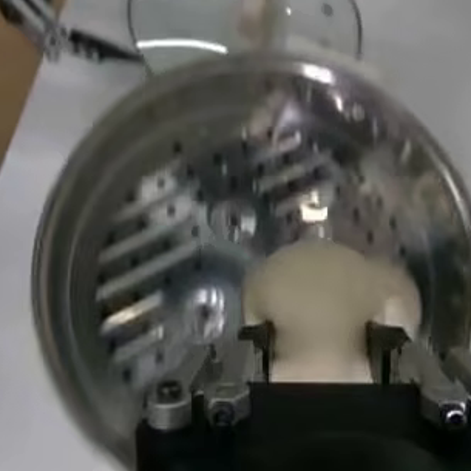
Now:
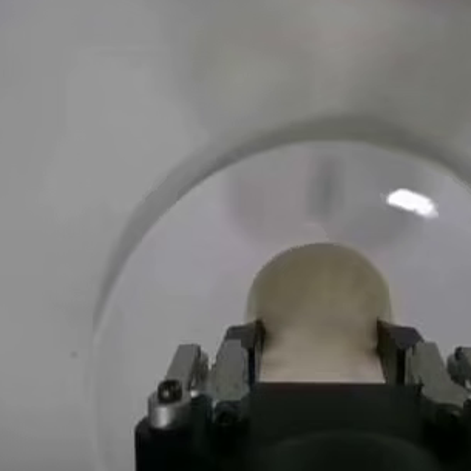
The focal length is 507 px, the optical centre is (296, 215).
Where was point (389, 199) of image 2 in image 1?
out of view
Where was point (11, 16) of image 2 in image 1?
out of view
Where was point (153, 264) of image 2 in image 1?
out of view
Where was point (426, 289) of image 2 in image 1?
out of view
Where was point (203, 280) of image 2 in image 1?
out of view
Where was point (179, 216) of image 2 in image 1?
out of view
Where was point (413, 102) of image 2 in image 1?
out of view
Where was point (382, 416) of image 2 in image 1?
on the gripper
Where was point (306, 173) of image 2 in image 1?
out of view
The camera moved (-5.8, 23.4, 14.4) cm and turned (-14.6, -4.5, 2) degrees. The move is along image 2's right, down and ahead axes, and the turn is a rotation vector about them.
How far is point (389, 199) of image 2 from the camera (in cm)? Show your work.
In image 1: out of view, so can't triangulate
Depth by eye ≈ 37.4 cm
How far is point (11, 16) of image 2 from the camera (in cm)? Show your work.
In image 1: out of view, so can't triangulate
Depth by eye ≈ 35.2 cm
